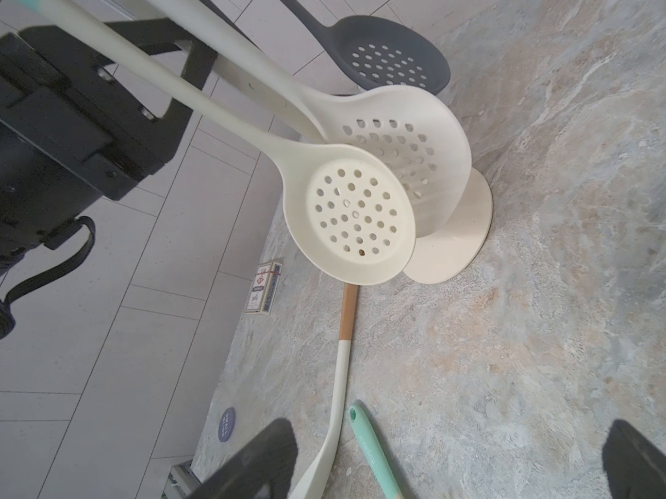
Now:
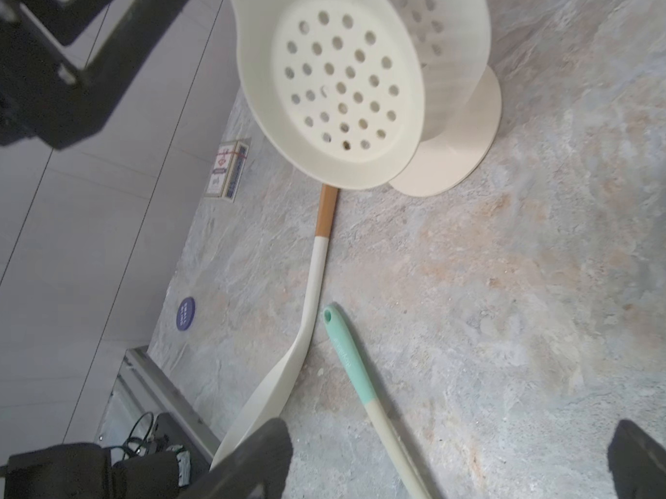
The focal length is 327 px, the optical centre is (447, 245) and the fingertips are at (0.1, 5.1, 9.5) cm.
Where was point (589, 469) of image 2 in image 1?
out of view
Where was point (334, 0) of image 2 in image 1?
[347, 162]
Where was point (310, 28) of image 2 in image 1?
[332, 179]
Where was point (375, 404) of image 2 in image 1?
out of view
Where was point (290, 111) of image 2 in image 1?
[319, 233]
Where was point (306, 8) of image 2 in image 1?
[329, 168]
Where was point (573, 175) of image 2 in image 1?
[546, 266]
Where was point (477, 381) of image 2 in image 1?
[489, 466]
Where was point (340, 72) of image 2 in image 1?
[354, 204]
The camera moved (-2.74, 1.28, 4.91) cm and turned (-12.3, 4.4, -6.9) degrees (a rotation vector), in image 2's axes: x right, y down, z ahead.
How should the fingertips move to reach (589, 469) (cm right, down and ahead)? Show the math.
In image 1: out of view, so can't triangulate
Depth ≈ 20.3 cm
Right of the camera ≈ 8.9 cm
Down from the camera ≈ 12.9 cm
From the fingertips = (right, down, depth) - fingertips = (8.9, 12.9, 20.3) - (0.1, 5.1, 9.5) = (8.8, 7.8, 10.8) cm
If I closed now, would that point be between the fingertips? no
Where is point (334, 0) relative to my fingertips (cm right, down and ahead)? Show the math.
In image 1: (347, 162)
Lens distortion: small, but non-square pixels can throw off triangulation
Depth ≈ 17.6 cm
Right of the camera ≈ -6.1 cm
Down from the camera ≈ -12.3 cm
From the fingertips = (right, down, depth) - fingertips = (-6.1, -12.3, 17.6) - (0.1, 5.1, 9.5) = (-6.2, -17.4, 8.1) cm
If I closed now, would that point be between the fingertips? no
